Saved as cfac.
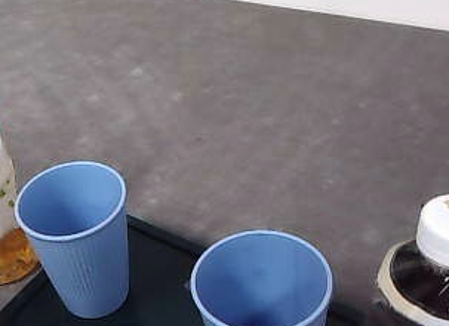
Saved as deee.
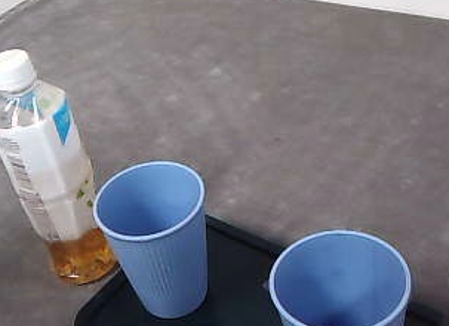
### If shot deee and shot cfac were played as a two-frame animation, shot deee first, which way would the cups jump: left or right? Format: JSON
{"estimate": "left"}

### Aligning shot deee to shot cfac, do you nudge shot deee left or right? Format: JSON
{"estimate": "left"}

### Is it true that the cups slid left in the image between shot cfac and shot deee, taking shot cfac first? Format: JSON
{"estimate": "no"}

